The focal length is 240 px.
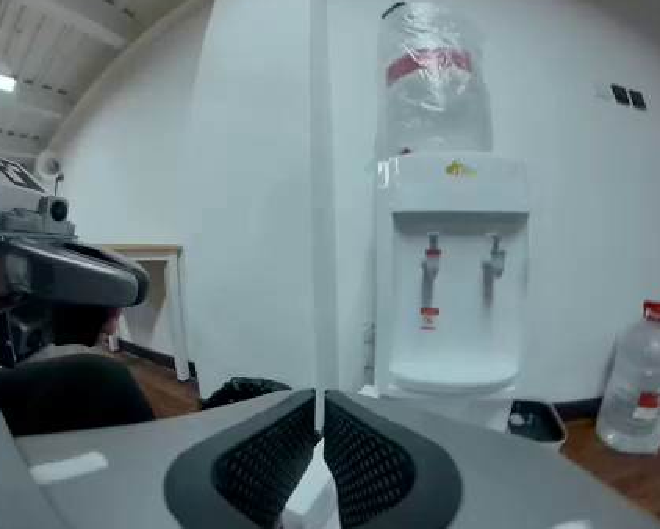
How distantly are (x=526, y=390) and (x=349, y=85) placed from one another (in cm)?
109.2

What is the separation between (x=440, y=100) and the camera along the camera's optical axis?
1.289ft

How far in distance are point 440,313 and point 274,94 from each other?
77.4 centimetres

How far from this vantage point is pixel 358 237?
83.7 centimetres

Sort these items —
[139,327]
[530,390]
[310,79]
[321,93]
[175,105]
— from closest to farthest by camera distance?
[530,390] < [310,79] < [321,93] < [175,105] < [139,327]

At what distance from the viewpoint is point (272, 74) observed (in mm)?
654

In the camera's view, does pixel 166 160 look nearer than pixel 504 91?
No

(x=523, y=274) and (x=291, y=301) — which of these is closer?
(x=523, y=274)

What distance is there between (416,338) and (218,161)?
78.6 cm

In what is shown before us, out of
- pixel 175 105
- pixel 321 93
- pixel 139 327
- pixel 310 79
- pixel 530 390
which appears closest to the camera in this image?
pixel 530 390

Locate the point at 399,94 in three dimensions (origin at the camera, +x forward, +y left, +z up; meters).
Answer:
(0.434, -0.147, 0.360)

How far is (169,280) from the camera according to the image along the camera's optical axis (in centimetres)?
107.1

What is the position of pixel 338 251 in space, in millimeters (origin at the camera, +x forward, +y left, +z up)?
(857, -31, 49)

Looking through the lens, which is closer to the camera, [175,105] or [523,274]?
[523,274]

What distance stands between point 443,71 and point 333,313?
2.453ft

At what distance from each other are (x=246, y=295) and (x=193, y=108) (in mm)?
755

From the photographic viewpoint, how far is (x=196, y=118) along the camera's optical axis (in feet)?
2.457

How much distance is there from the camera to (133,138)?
1178mm

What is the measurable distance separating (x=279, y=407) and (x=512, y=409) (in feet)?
2.988

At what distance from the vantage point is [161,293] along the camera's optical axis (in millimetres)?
1170

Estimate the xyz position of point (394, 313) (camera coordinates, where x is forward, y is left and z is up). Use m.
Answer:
(0.410, -0.117, -0.088)

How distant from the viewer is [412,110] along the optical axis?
1.381 ft

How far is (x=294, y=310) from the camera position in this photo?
2.188ft
